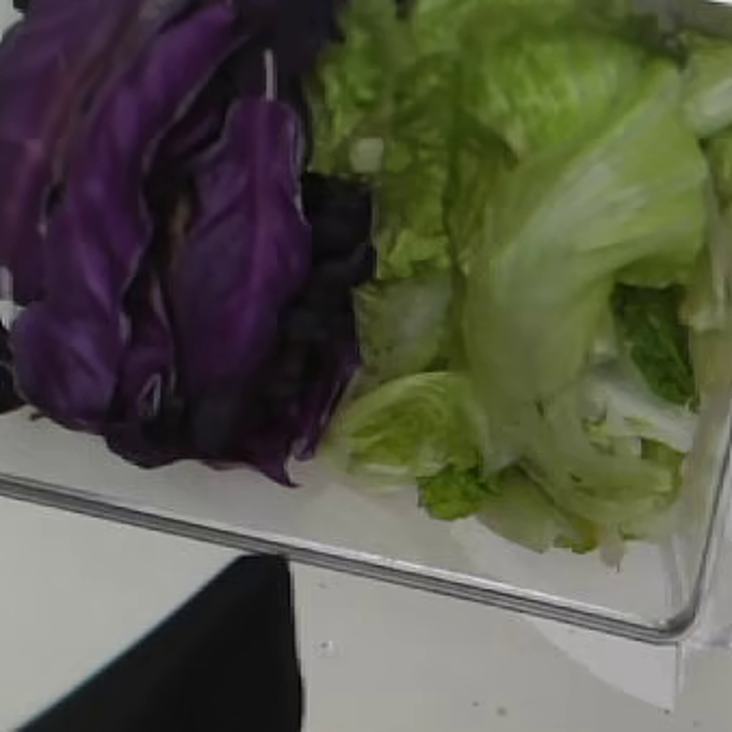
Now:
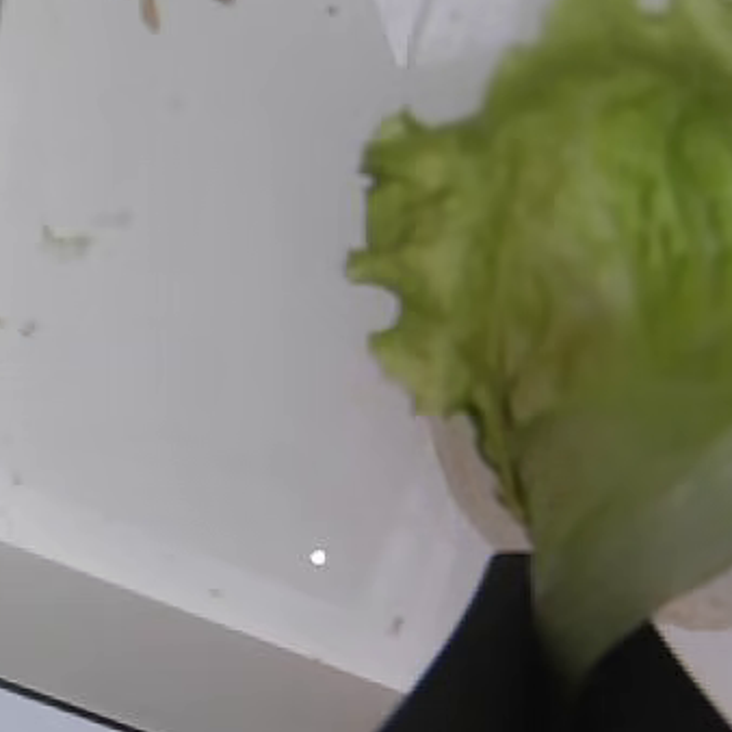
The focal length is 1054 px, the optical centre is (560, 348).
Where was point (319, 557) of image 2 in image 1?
out of view
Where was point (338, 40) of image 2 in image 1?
out of view
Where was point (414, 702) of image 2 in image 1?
on the gripper
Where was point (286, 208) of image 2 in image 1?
out of view
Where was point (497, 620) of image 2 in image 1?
on the gripper
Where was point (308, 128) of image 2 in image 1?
out of view
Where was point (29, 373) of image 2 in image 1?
out of view
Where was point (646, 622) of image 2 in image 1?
on the gripper
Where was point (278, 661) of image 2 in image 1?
out of view
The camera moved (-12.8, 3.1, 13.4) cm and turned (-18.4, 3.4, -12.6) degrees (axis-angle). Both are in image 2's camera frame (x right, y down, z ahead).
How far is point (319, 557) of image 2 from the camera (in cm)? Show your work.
Match in image 1: out of view, so can't triangulate
Depth by eye ≈ 21.0 cm
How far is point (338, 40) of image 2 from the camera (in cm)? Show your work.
Match in image 1: out of view, so can't triangulate
Depth by eye ≈ 16.6 cm
